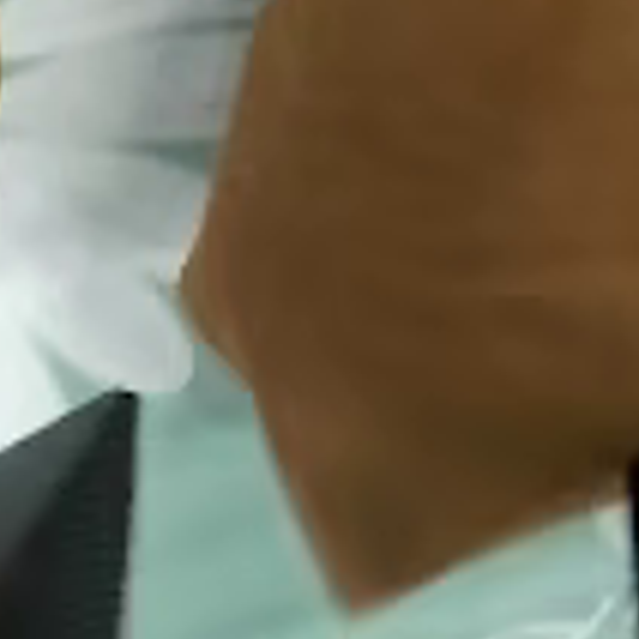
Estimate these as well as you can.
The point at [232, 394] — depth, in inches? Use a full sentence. The point at [232, 394] lies at roughly 7.8 inches from the camera.
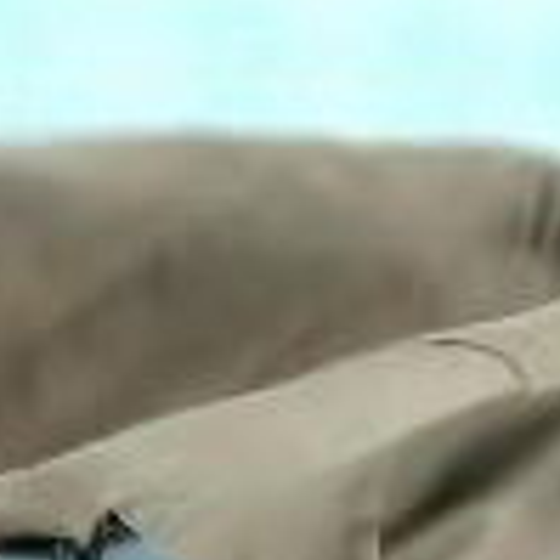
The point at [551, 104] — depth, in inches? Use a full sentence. The point at [551, 104] lies at roughly 18.2 inches from the camera.
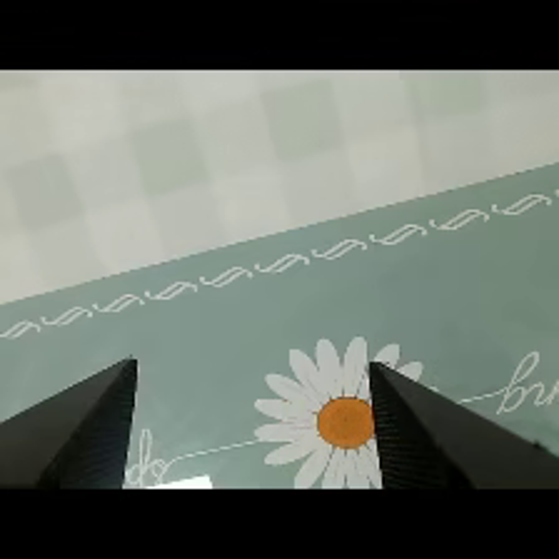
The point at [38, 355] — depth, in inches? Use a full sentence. The point at [38, 355] lies at roughly 15.2 inches from the camera.
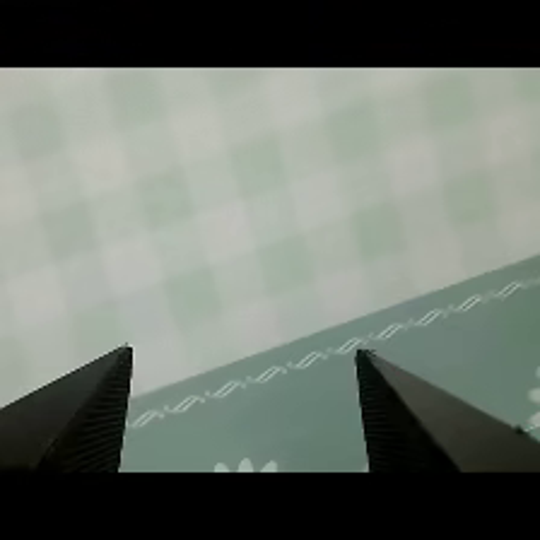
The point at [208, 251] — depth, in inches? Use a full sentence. The point at [208, 251] lies at roughly 18.1 inches from the camera.
